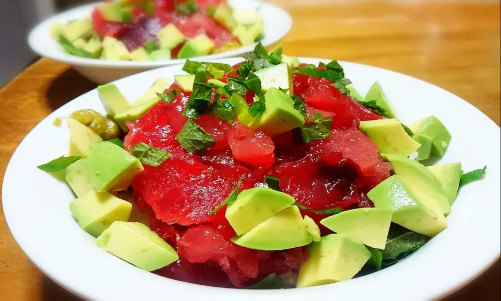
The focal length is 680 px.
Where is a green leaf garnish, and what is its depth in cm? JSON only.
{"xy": [198, 65], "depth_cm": 33.2}
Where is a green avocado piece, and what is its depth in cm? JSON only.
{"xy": [136, 245], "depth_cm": 25.9}
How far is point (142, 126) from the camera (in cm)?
30.9
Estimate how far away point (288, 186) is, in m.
0.278
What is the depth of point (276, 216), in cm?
26.2
